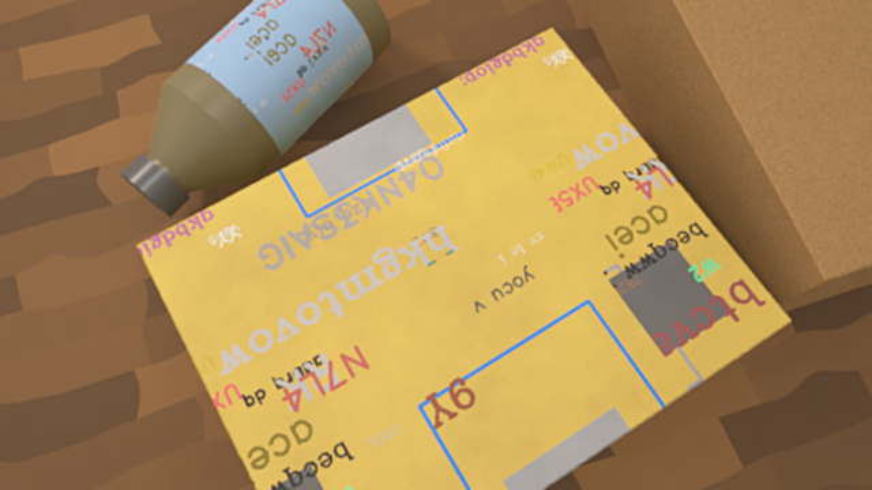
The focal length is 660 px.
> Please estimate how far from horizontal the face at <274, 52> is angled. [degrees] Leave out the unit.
21
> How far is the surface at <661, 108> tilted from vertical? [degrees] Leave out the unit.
0
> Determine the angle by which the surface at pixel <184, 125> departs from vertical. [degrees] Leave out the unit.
56
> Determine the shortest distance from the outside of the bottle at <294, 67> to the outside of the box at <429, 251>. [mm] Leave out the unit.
25
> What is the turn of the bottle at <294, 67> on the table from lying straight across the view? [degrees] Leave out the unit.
51
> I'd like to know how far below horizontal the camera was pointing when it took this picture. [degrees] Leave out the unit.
70
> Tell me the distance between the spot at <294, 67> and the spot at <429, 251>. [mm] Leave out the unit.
116
